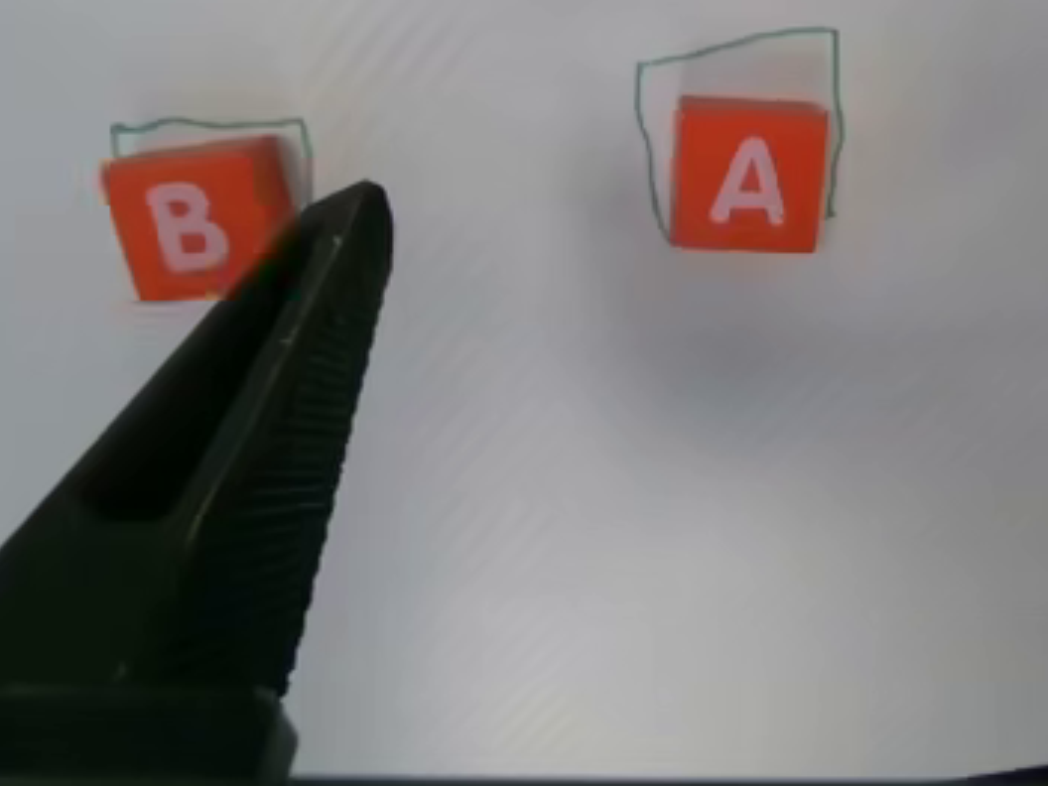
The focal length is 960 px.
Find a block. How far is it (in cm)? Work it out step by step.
Position in the image: (200, 195)
Opposite edges: (121, 236), (291, 204)
Apparent size = √((291 - 121)² + (236 - 204)²) = 173 px
True size ≈ 3.3 cm
Depth = focal length · true size / apparent size = 960 · 3.3 / 173 = 18.3 cm
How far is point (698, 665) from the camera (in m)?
0.245
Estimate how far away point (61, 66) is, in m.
0.194
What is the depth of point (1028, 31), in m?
0.201
